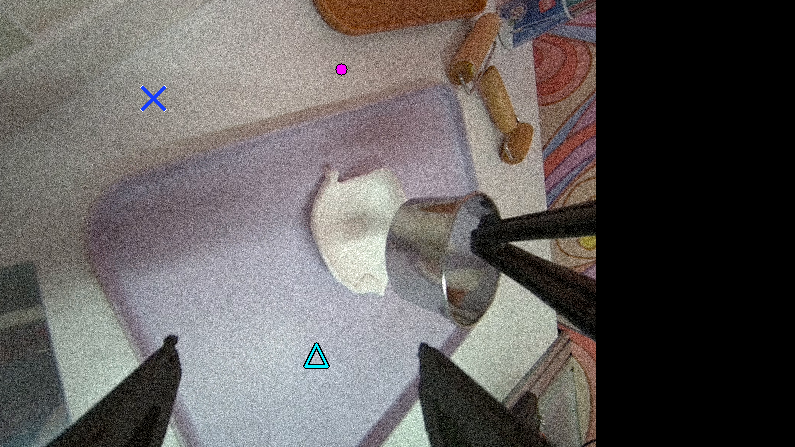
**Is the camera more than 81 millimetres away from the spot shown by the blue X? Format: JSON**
{"value": true}

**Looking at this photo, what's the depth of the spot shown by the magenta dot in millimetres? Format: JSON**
{"value_mm": 225}

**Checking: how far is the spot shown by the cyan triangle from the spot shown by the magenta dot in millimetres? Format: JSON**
{"value_mm": 230}

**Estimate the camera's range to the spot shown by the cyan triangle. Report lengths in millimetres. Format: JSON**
{"value_mm": 207}

